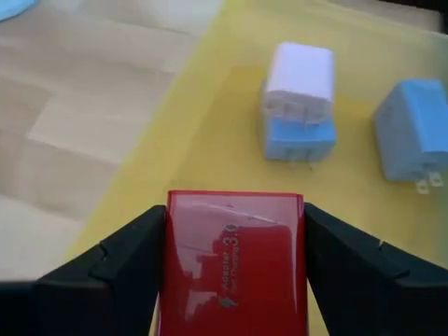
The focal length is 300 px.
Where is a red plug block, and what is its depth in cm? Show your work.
Position in the image: (232, 293)
Opposite edges: (164, 263), (304, 263)
Size in pixels = 304 − 164 = 140 px
Real size ≈ 4.0 cm
Depth = focal length × real size ÷ size in pixels = 300 × 4.0 ÷ 140 = 8.6 cm
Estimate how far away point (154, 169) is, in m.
0.223
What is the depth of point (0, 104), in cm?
25.1
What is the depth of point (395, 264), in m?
0.063
